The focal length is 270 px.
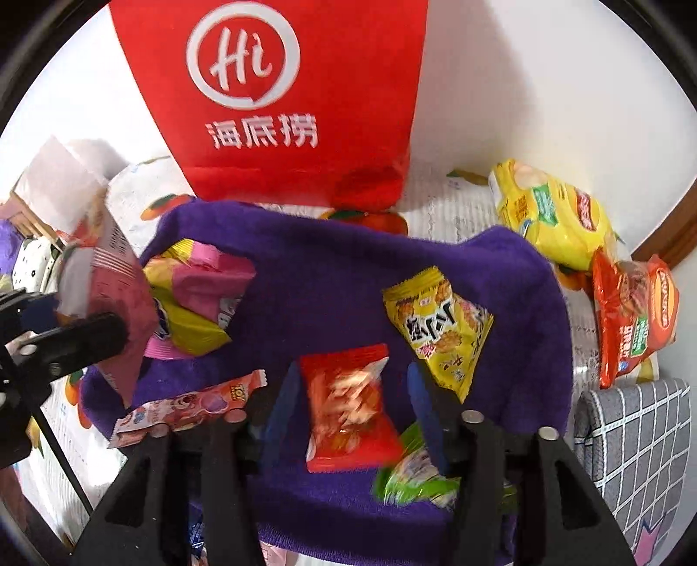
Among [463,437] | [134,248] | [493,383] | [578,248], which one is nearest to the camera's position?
[463,437]

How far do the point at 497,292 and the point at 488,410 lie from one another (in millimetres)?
84

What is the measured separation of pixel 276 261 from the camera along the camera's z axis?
0.672 ft

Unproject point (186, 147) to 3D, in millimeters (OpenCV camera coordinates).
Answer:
(-152, -135, 181)

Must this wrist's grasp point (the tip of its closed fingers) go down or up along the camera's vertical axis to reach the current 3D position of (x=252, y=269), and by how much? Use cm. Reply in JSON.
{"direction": "up", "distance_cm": 5.2}

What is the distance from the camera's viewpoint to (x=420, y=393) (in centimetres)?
9.5

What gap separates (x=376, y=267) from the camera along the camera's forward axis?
193 millimetres

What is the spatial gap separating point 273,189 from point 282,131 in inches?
2.62

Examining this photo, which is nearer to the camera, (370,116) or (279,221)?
(370,116)

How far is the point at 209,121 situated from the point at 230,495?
229 mm

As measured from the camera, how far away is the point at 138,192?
0.902ft

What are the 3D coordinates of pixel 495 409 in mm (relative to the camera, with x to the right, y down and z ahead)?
(97, 78, 154)

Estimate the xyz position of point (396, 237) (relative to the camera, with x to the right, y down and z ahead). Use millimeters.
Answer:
(30, -41, 184)

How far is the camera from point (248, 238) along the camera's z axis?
0.200 metres

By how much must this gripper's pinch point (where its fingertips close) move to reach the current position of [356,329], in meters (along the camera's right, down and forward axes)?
(0.001, -0.013, 0.054)

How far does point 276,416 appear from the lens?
81 millimetres

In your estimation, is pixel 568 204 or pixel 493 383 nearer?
pixel 493 383

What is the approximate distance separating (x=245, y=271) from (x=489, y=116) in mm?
280

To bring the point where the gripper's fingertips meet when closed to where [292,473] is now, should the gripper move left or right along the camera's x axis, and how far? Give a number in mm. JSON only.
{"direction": "left", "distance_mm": 40}

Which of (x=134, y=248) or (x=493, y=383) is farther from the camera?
(x=134, y=248)

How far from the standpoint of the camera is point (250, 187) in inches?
8.79

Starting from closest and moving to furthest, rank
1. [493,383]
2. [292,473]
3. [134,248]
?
[292,473], [493,383], [134,248]

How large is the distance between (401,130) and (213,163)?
16.6 cm

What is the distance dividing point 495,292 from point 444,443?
14.0 centimetres

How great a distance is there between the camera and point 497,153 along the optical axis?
9.79 inches

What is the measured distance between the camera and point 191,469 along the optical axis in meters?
0.061

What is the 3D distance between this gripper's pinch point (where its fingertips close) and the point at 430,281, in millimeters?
59
